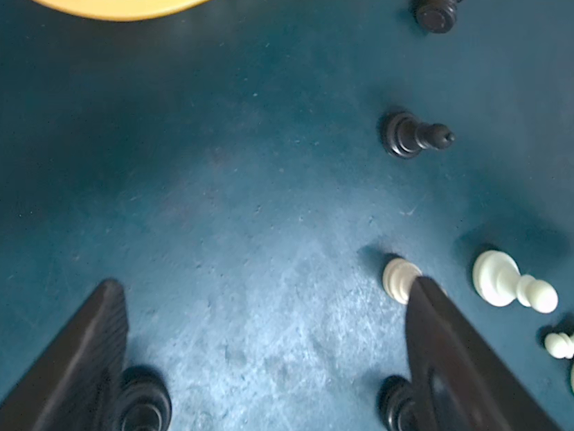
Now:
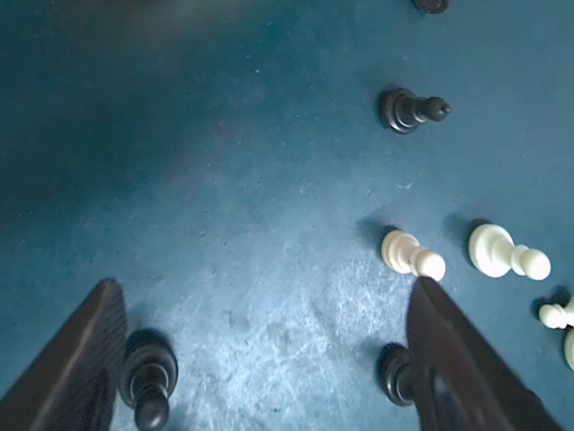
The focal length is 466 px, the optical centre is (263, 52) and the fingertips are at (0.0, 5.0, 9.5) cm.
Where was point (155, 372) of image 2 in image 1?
[147, 414]
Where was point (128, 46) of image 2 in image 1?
[120, 70]
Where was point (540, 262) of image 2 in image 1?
[547, 294]
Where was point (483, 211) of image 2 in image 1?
[488, 236]
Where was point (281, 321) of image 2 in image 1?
[279, 354]
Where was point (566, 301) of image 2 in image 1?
[573, 330]
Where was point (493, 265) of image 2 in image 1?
[497, 294]
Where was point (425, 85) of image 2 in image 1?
[428, 108]
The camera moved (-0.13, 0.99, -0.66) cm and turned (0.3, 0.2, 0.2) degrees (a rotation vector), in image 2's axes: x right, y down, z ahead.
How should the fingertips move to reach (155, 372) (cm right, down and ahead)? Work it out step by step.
Match in image 1: (147, 414)
Lens distortion: small
With the camera's turn undone = (147, 414) rotated by (-0.3, -0.2, -0.2) degrees = (146, 419)
Parallax in y = 419 − 372 = 47 px
Pixels from centre = 419 − 52 = 367 px
Depth = (focal length × move down − pixels from centre × move ahead) ÷ parallax = (466 × 0.99 − 367 × (-0.66)) ÷ 47 = (461.34 − (-242.22)) ÷ 47 = 703.56 ÷ 47 = 15.0 cm
Right of the camera ≈ -3.5 cm
Down from the camera ≈ 9.7 cm
Offset = (right, down, depth) − fingertips = (-3.5, 9.7, 15.0) − (0.0, 5.0, 9.5) = (-3.5, 4.7, 5.5) cm
Would the fingertips close on that exact spot? no
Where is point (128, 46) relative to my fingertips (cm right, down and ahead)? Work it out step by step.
Match in image 1: (120, 70)
Lens distortion: small
With the camera's turn undone = (120, 70) rotated by (-0.3, -0.2, -0.2) degrees = (118, 73)
Parallax in y = 73 − 46 = 27 px
Pixels from centre = 73 − 52 = 21 px
Depth = (focal length × move down − pixels from centre × move ahead) ÷ parallax = (466 × 0.99 − 21 × (-0.66)) ÷ 27 = (461.34 − (-13.86)) ÷ 27 = 475.2 ÷ 27 = 17.6 cm
Right of the camera = (x − centre x) × depth ÷ focal length = (128 − 263) × 17.6 ÷ 466 = -5.1 cm
Down from the camera = (y − centre y) × depth ÷ focal length = (46 − 52) × 17.6 ÷ 466 = -0.2 cm
Offset = (right, down, depth) − fingertips = (-5.1, -0.2, 17.6) − (0.0, 5.0, 9.5) = (-5.1, -5.2, 8.1) cm
Would the fingertips close on that exact spot? no
